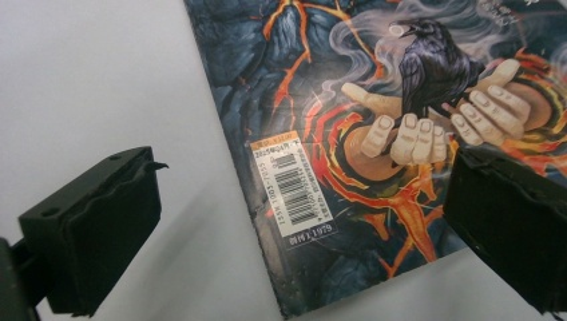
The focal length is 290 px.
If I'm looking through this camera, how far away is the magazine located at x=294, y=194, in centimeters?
12.1

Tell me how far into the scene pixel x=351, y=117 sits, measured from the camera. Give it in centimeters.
13.2

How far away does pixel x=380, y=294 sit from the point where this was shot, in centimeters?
10.7

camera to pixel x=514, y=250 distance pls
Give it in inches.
2.6

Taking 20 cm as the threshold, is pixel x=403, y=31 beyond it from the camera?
No

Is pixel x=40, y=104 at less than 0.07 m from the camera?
No

